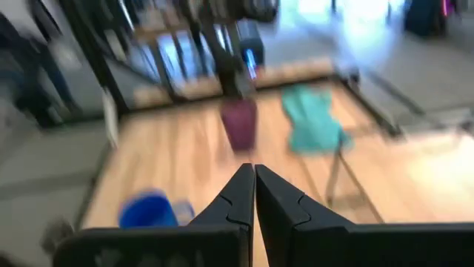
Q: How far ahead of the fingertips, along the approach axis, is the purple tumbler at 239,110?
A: 42.6 centimeters.
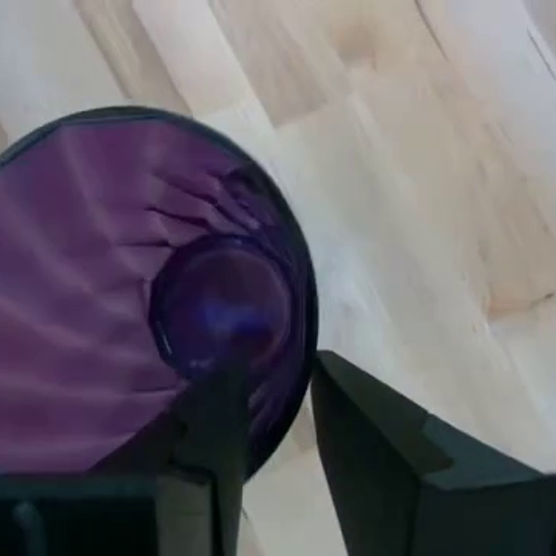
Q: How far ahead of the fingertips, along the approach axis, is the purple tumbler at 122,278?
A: 1.3 centimeters.
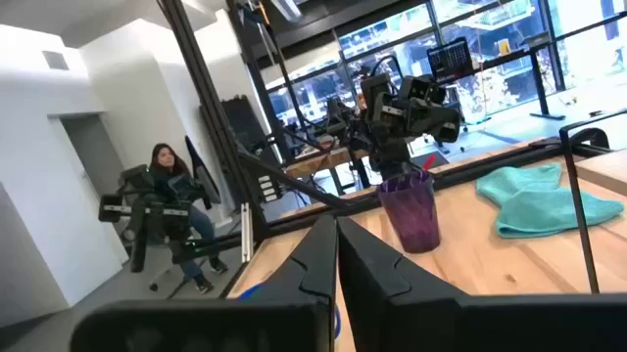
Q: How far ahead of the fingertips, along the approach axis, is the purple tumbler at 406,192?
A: 34.6 centimeters.
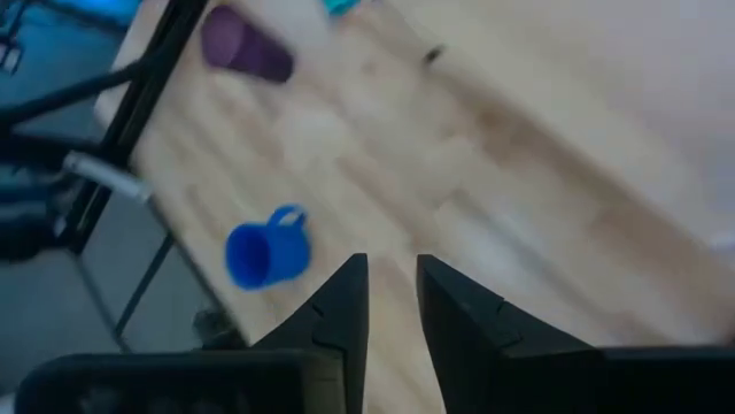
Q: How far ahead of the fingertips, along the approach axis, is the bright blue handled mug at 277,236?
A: 34.2 centimeters.
